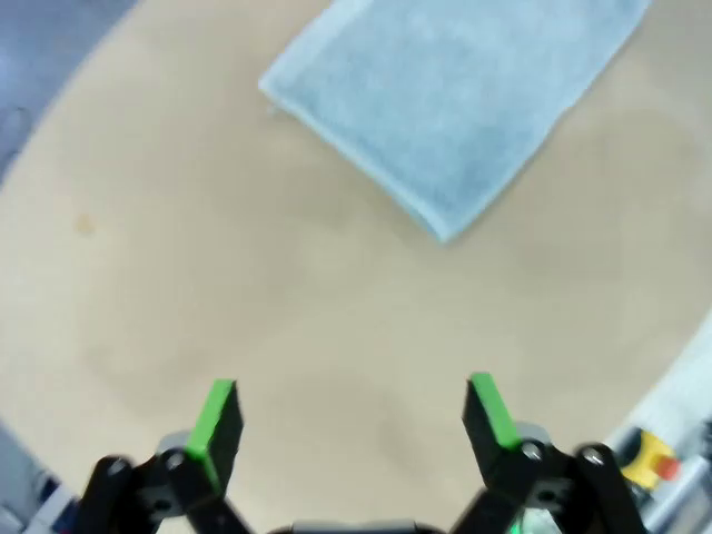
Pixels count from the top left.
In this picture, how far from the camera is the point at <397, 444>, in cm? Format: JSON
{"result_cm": 32.0}
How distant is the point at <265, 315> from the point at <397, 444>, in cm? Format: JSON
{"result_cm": 15.5}
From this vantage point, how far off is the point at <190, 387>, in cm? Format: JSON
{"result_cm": 29.8}
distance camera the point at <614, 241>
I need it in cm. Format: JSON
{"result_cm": 30.6}
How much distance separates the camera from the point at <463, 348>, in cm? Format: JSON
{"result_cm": 31.0}
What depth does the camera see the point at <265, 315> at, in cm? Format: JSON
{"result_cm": 29.3}
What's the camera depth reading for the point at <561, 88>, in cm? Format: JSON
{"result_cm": 27.8}
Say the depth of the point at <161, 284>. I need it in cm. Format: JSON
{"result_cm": 28.2}
